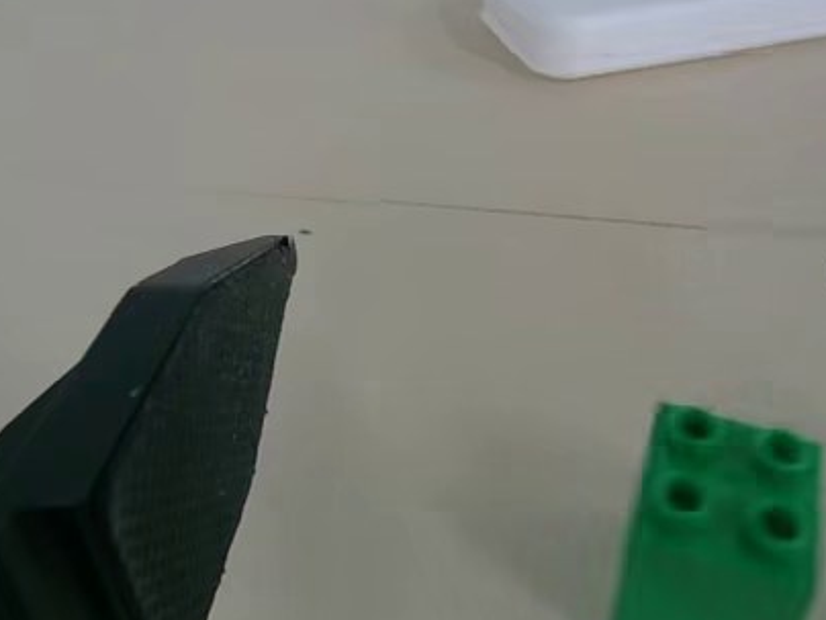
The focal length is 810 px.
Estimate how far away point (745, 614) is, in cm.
14.2
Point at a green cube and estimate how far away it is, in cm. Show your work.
Position in the image: (716, 578)
Edge pixels: (627, 527), (817, 571)
Apparent size = √((817 - 627)² + (571 - 527)²) = 195 px
Physical size ≈ 3.2 cm
Distance from the camera = focal length × physical size / apparent size = 810 × 3.2 / 195 = 13.3 cm
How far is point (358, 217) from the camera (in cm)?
28.4
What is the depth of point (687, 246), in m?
0.270
